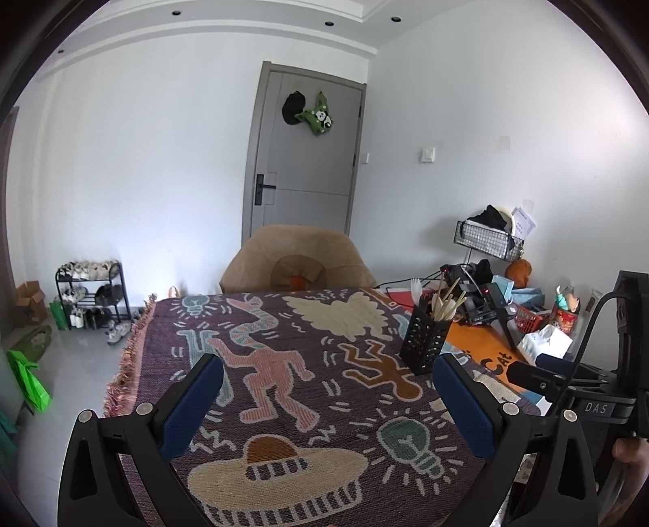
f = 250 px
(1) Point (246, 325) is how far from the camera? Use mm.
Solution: 522mm
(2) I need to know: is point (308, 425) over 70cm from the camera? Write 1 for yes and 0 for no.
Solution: 0
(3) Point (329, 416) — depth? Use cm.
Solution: 32.4cm
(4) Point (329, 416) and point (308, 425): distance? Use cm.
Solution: 3.6cm
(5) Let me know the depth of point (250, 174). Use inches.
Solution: 61.4in
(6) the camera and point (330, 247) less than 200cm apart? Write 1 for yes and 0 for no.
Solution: 1
